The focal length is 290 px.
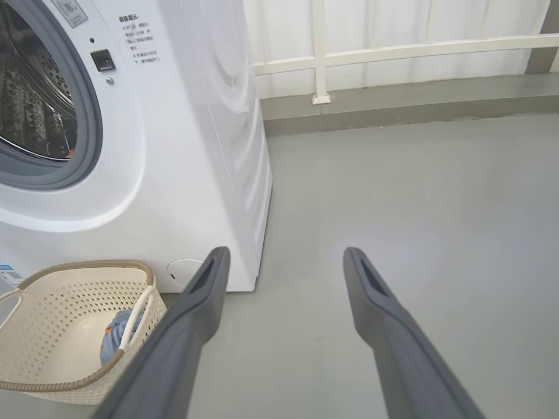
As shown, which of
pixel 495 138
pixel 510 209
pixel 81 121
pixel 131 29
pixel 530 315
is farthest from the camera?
pixel 495 138

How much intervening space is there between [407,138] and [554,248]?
592 mm

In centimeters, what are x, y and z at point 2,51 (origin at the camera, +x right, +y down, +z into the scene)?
(-56.2, -32.1, 53.8)

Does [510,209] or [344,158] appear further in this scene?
[344,158]

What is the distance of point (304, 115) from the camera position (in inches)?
44.12

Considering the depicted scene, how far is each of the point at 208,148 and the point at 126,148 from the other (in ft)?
0.401

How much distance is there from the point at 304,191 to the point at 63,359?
2.263 feet

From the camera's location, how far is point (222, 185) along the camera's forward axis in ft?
1.381

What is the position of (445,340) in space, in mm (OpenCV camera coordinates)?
(272, 216, 462)

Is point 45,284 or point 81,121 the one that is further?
point 45,284

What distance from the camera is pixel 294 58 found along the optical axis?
3.480 feet

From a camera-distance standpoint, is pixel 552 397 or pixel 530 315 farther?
pixel 530 315

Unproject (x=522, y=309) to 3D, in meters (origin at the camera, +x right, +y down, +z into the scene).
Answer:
(0.420, 0.173, 0.482)

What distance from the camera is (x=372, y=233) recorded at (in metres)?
0.684

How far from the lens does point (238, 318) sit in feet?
1.819

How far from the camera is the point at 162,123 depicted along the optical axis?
350mm

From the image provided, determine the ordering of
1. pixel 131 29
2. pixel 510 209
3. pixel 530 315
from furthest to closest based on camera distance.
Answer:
pixel 510 209, pixel 530 315, pixel 131 29

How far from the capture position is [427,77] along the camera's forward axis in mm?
1204

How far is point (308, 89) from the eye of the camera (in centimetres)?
119.2

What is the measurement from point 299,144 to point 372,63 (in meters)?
0.476

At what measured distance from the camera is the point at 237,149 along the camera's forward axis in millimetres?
508

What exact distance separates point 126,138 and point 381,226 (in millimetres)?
572

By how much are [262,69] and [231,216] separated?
0.818 metres
